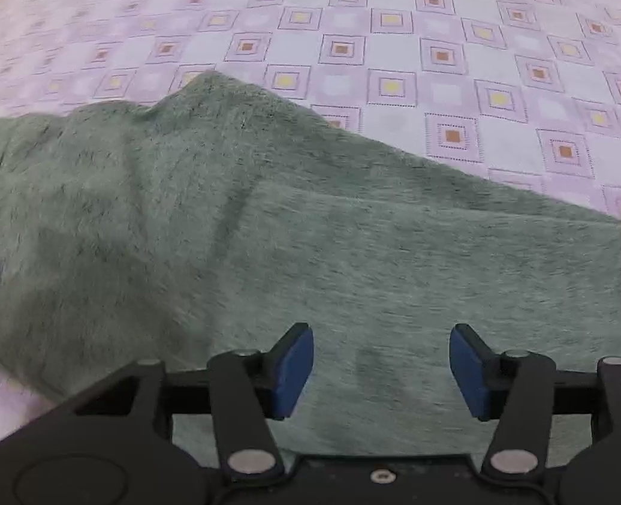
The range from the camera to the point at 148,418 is 7.4 cm.
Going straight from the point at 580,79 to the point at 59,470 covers 40.0 cm.
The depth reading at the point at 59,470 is 5.5 cm.
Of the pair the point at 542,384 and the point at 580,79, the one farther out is the point at 580,79.
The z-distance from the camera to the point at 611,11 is 34.9 cm.
